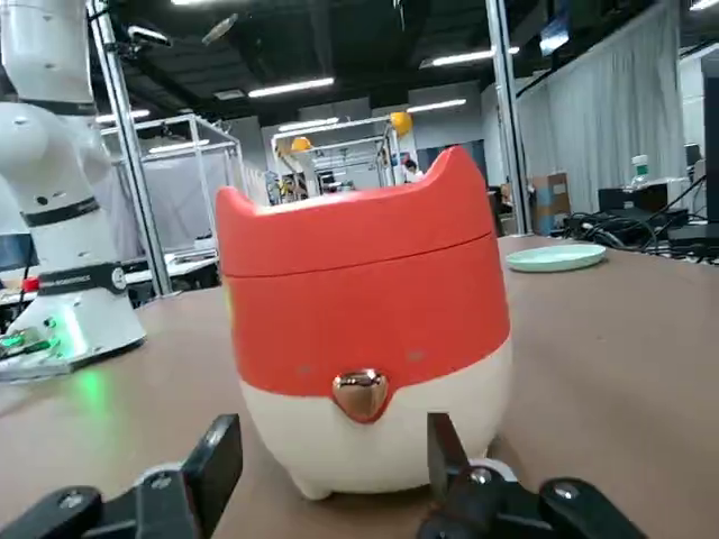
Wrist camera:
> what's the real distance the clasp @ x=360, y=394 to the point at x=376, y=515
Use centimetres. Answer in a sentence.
The real-world distance between the clasp @ x=360, y=394 and the point at x=376, y=515 is approximately 9.2 centimeters.
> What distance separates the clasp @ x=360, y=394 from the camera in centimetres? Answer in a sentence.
The clasp @ x=360, y=394 lies at roughly 20.2 centimeters from the camera.
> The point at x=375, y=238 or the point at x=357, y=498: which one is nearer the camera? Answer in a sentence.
Looking at the point at x=375, y=238 and the point at x=357, y=498, what sits nearer the lens is the point at x=375, y=238.
